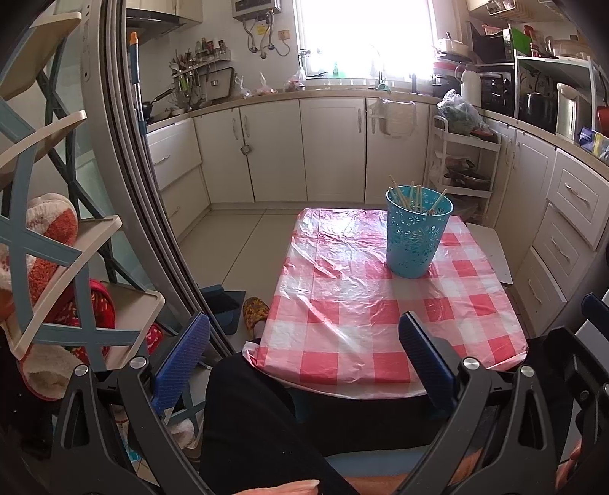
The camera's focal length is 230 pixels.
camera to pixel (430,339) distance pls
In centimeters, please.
about 8.1 centimeters
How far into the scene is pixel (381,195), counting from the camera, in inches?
about 54.8 inches
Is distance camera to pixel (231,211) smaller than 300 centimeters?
yep
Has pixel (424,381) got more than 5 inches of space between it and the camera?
nope
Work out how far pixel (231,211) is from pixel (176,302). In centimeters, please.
about 126.9 centimeters
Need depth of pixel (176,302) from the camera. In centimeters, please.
about 48.4 centimeters
